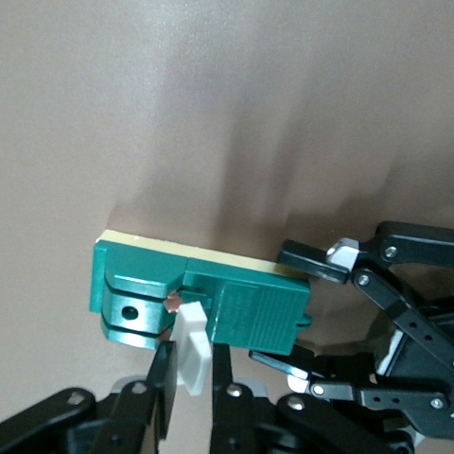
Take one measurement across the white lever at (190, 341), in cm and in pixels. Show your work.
Real size ≈ 3.8 cm
Endpoints: (185, 304), (199, 394)
Size in the image = sqrt((199 - 185)^2 + (394 - 304)^2) = 91 px
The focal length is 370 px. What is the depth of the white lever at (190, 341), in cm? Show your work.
Distance = focal length * real size / size in the image = 370 * 3.8 / 91 = 15.5 cm
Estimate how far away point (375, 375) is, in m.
0.198
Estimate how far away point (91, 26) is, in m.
0.182
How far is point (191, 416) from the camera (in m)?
0.267
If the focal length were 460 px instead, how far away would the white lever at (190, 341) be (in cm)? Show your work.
Distance = focal length * real size / size in the image = 460 * 3.8 / 91 = 19.2 cm
